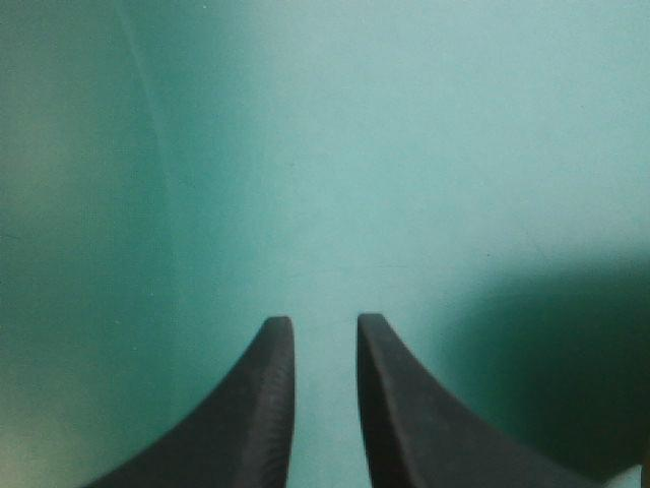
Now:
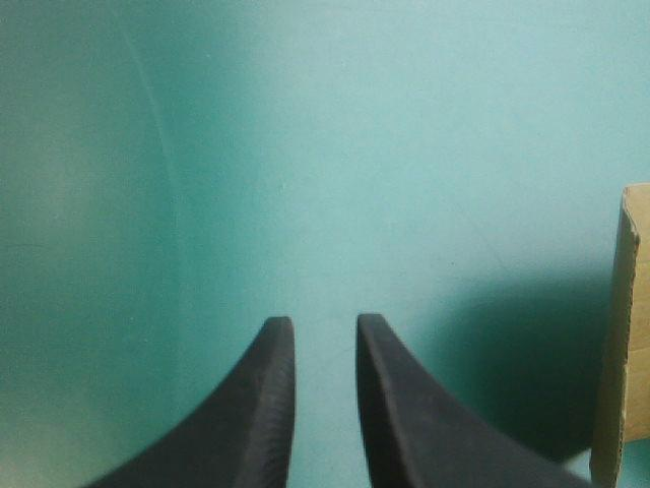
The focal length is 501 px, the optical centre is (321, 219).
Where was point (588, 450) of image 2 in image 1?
[637, 466]
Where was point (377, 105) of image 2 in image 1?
[401, 71]
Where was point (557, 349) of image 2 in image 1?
[604, 354]
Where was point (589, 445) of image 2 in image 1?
[639, 461]
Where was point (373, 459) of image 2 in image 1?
on the gripper
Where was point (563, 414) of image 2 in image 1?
[611, 427]
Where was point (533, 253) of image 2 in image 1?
[578, 245]
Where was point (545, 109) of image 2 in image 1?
[589, 78]
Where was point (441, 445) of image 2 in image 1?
on the gripper
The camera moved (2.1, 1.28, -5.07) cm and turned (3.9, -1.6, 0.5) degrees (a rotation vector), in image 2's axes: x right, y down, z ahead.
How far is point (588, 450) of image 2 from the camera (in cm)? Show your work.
Match in image 1: (637, 466)
Lens distortion: small
With the camera's turn undone = (637, 466) rotated by (-3.9, 1.6, -0.5) degrees = (672, 512)
Shift in x = 672 - 588 = 84 px
Pixels from centre = 672 - 321 = 351 px
Depth = (focal length * move right - pixels from centre * move ahead) / shift = (501 * 2.1 - 351 * (-5.07)) / 84 = (1052.1 - (-1779.57)) / 84 = 2831.67 / 84 = 33.7 cm
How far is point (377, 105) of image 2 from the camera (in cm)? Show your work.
Match in image 1: (401, 71)
Lens distortion: small
With the camera's turn undone = (401, 71) rotated by (-3.9, 1.6, -0.5) degrees = (413, 106)
Shift in x = 413 - 377 = 36 px
Pixels from centre = 413 - 321 = 92 px
Depth = (focal length * move right - pixels from centre * move ahead) / shift = (501 * 2.1 - 92 * (-5.07)) / 36 = (1052.1 - (-466.44)) / 36 = 1518.54 / 36 = 42.2 cm
